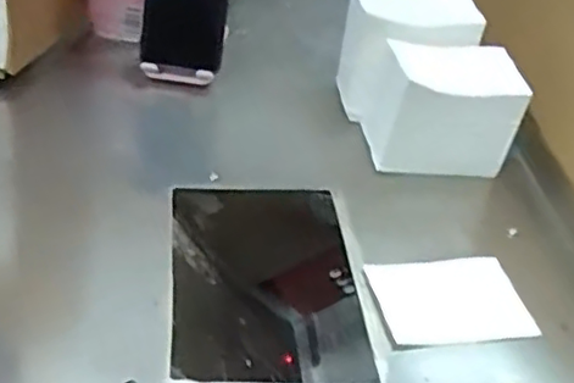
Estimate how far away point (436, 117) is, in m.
0.563
